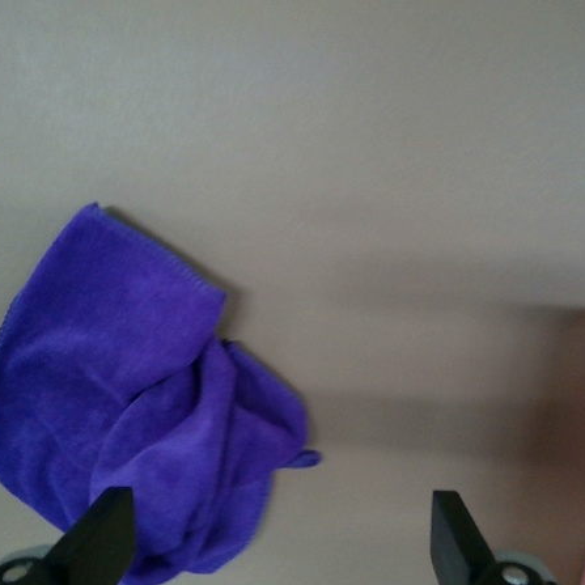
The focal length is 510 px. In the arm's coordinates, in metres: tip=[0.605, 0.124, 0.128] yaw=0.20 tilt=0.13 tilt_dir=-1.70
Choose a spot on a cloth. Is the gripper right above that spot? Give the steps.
Cloth: at (110, 385)
Where the gripper would land: (310, 361)
Offset right in the picture ≈ -0.115 m
Offset up in the picture ≈ -0.009 m
Picture right, in the arm's axes = (cos(yaw), sin(yaw)) = (cos(0.20), sin(0.20)) = (0.980, 0.199)
Picture up, in the arm's axes = (-sin(yaw), cos(yaw)) = (-0.199, 0.980)
Move = offset right · picture right + offset up · picture up = -0.115 · (0.980, 0.199) + (-0.009) · (-0.199, 0.980) = (-0.111, -0.032) m
Goal = tip + move = (0.605, 0.124) + (-0.111, -0.032) = (0.494, 0.092) m
Length of the move = √((-0.111)² + (-0.032)²) = 0.116 m
Lined up (within 0.02 m)? 0.116 ≥ 0.02, so no
